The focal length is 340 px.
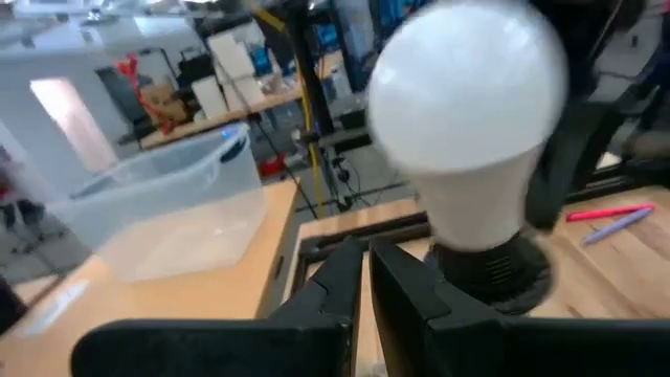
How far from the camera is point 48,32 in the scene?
4.384 m

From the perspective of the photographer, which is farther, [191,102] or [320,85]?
[191,102]

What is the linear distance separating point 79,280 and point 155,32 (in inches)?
203.06

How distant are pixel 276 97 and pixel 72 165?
3.865 m

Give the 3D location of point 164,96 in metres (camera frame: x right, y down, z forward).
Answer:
(-1.313, -0.722, 2.548)

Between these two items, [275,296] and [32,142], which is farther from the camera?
[32,142]

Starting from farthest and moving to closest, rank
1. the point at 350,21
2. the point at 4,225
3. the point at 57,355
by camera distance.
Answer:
the point at 4,225
the point at 350,21
the point at 57,355

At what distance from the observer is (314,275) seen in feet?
0.245

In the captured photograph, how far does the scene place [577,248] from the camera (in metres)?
0.571

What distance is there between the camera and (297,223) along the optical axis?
0.975 metres

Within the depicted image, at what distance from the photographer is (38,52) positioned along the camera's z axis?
4348mm

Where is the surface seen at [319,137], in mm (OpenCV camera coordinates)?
(-62, -184, 1143)

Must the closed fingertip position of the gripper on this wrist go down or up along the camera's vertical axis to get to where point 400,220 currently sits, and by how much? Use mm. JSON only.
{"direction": "down", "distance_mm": 45}

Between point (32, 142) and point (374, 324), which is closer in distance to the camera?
point (374, 324)

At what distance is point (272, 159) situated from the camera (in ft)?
9.340

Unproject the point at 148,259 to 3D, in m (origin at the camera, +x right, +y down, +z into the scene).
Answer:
(-0.479, 0.169, 0.848)

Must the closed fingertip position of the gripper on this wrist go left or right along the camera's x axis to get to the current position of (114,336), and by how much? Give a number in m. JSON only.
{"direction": "left", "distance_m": 0.033}

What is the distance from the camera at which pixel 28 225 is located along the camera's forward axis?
4.327m

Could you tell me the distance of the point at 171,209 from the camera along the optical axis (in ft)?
2.463

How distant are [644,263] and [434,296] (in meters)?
0.631

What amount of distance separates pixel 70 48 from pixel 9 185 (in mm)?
1969

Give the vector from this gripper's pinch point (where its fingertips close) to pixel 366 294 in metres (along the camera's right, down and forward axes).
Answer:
(0.043, 0.170, 0.515)

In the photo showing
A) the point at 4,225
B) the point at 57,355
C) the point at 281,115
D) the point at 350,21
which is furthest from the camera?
the point at 4,225

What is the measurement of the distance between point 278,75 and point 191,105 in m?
0.701

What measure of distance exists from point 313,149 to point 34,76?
516.1 cm

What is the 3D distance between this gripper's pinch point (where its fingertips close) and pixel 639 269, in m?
0.595

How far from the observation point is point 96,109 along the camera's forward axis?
4692 mm
